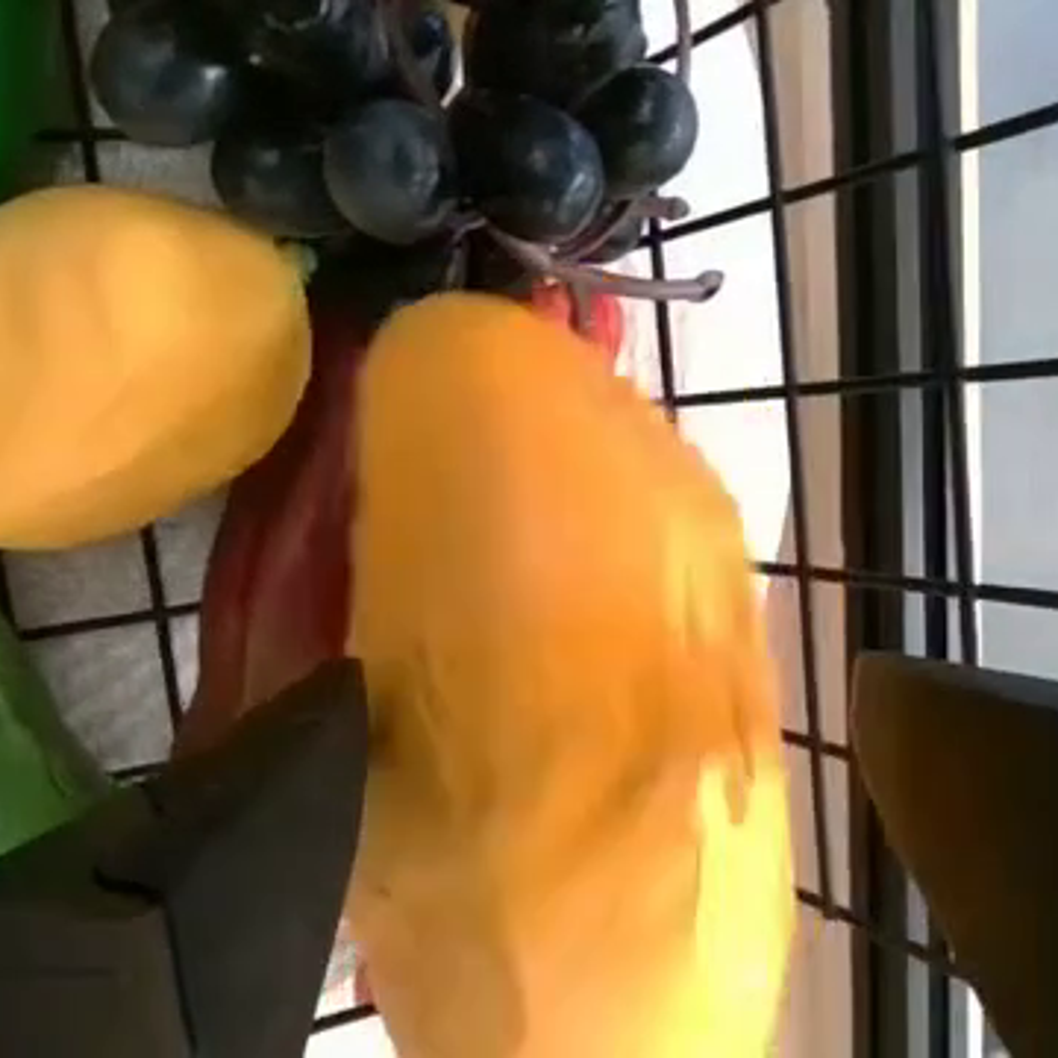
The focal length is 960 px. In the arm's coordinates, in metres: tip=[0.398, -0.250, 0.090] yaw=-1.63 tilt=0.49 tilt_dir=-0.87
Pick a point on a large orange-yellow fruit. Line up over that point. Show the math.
Large orange-yellow fruit: at (568, 677)
Where the gripper would land: (620, 695)
Error right in the picture ~ -0.008 m
Error up in the picture ~ 0.003 m
Picture right, in the arm's axes = (cos(yaw), sin(yaw)) = (cos(-1.63), sin(-1.63)) = (-0.059, -0.998)
Picture up, in the arm's axes = (-sin(yaw), cos(yaw)) = (0.998, -0.059)
Move = error right * picture right + error up * picture up = -0.008 * (-0.059, -0.998) + 0.003 * (0.998, -0.059) = (0.003, 0.008) m
New position = tip + move = (0.398, -0.250) + (0.003, 0.008) = (0.401, -0.242) m
Distance to move = sqrt(0.003**2 + 0.008**2) = 0.009 m
Lined up before moving (within 0.02 m)? 0.009 < 0.02, so yes
